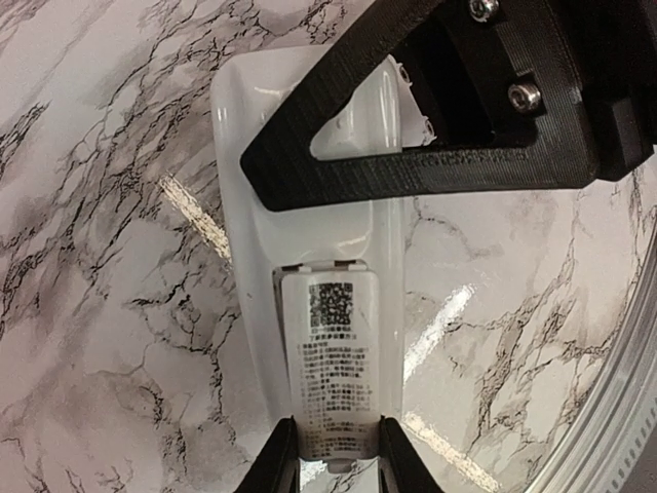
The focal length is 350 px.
The QR label has a width of 2.4 cm.
